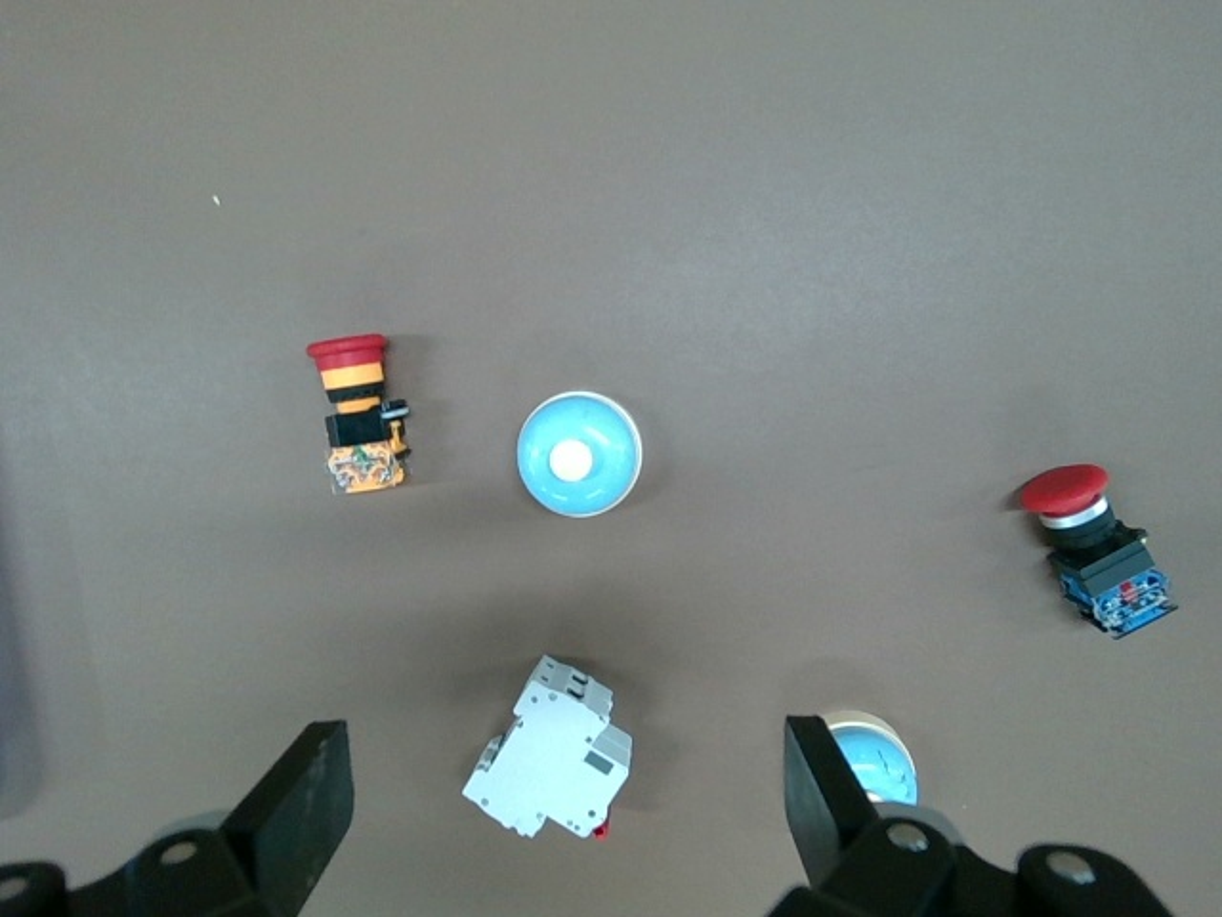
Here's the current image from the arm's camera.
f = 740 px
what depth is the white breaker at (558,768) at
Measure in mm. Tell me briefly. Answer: From the viewpoint of this photo, the white breaker at (558,768) is 367 mm away.
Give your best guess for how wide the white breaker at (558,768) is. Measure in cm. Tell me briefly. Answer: The real width of the white breaker at (558,768) is roughly 6.2 cm.
